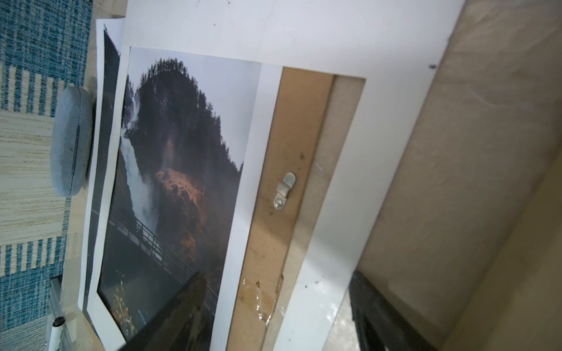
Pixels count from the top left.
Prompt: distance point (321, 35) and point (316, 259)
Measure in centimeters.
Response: Just about 11.2cm.

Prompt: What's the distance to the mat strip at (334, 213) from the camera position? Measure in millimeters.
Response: Estimated at 101mm.

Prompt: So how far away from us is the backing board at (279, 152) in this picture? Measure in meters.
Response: Close to 0.117m.

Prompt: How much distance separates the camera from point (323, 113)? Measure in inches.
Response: About 4.1in from the camera.

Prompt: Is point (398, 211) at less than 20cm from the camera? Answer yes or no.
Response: Yes

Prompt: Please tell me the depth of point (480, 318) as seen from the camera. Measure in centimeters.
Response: It's roughly 7.3cm from the lens.

